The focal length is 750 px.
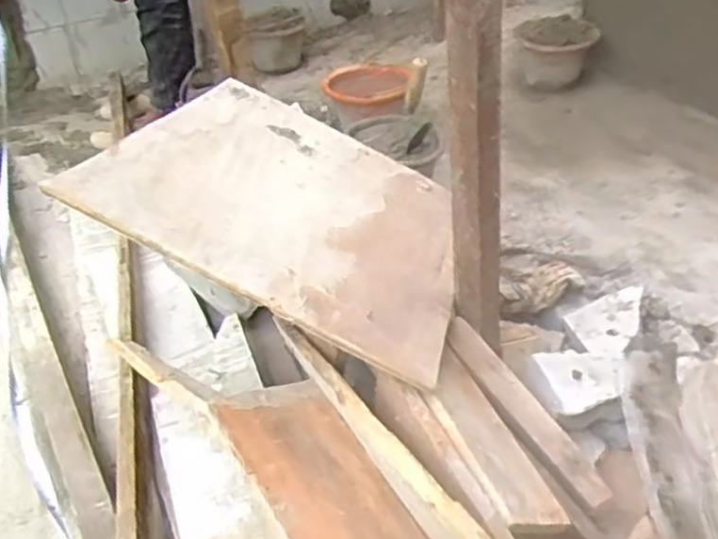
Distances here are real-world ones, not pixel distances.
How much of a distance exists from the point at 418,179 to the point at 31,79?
164.6cm

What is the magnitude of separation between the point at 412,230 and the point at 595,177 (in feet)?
2.95

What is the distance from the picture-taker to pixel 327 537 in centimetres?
86.2

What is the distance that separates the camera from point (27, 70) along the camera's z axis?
8.037 ft

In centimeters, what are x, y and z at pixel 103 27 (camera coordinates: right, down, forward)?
(-83.9, -79.3, 246.9)

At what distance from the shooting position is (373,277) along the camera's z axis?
1.03 m

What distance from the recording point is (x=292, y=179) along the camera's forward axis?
1195 mm

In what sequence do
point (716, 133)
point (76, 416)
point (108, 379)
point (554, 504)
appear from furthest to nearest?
point (716, 133) > point (108, 379) > point (76, 416) > point (554, 504)

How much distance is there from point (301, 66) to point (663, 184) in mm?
1274

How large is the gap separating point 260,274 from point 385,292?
0.18 metres

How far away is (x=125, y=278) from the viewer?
141.2 centimetres

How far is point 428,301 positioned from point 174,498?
446 millimetres

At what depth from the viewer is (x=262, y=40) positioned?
7.817 feet

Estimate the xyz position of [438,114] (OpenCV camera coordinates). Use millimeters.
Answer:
(251, -489, 2373)

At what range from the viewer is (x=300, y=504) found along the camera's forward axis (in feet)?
2.91

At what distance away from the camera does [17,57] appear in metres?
2.42

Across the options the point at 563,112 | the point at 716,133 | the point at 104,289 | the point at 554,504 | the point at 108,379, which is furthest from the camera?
the point at 563,112

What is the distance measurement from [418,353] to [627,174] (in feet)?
4.02

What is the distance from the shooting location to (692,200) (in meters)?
1.80

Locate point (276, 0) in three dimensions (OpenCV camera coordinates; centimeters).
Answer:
(-29.8, -97.3, 272.1)

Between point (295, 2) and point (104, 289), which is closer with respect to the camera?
point (104, 289)

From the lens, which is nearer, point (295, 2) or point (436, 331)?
point (436, 331)
